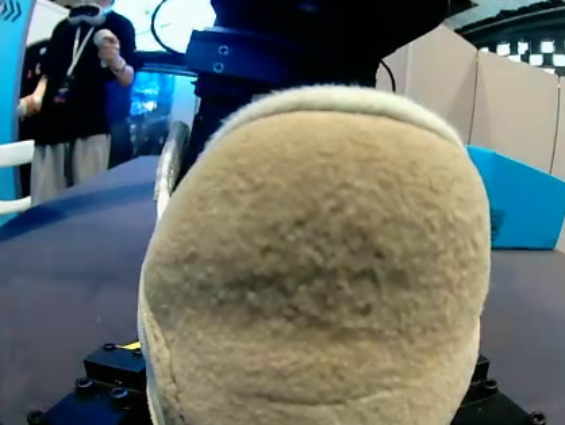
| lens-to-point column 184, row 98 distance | 6 ft |
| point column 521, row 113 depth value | 5 ft |
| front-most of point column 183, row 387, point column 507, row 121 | point column 183, row 387 |
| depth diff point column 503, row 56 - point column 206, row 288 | 5 ft |
